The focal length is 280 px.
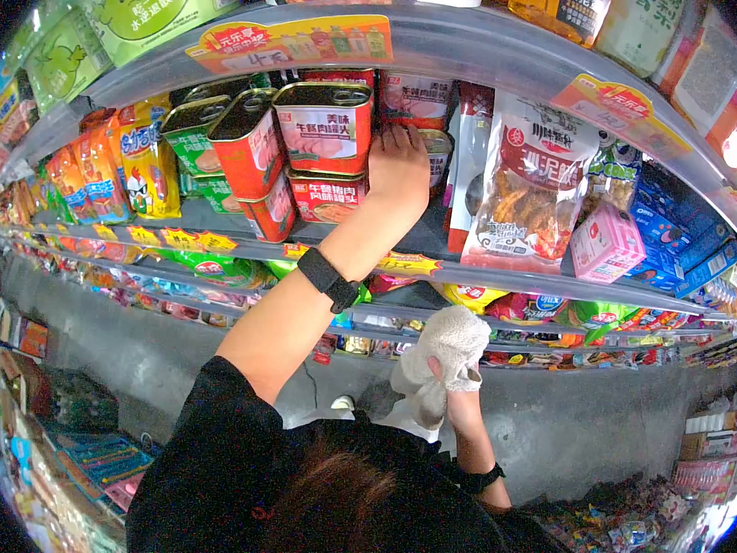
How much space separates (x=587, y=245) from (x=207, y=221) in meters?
0.581

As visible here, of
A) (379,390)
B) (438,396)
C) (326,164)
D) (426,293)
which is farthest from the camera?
(379,390)

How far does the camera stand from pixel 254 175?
25.9 centimetres

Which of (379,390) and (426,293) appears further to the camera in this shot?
(379,390)

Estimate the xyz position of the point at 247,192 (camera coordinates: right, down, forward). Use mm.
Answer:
(-132, -91, 280)

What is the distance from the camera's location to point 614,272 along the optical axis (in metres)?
0.303

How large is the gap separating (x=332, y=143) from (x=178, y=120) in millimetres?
196

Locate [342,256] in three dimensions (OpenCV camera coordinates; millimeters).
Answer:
(-22, -17, 239)

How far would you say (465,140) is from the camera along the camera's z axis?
30.2cm

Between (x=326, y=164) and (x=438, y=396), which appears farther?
(x=438, y=396)

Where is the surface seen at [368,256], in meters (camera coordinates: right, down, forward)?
(0.000, -0.017, 0.251)

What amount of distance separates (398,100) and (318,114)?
13.1 centimetres

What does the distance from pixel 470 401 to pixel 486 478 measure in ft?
0.439

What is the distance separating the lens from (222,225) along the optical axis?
1.275ft

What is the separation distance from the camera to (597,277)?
326mm

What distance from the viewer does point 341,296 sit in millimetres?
247

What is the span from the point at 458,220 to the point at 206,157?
0.330 metres

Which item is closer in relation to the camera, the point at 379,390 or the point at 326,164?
the point at 326,164

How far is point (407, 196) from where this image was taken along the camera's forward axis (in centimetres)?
26.2

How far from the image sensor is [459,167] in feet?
1.059

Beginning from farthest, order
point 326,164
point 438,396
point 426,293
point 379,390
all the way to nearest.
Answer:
point 379,390 → point 426,293 → point 438,396 → point 326,164

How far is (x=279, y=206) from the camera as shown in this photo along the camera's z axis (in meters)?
0.331

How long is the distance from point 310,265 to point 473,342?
0.207 m
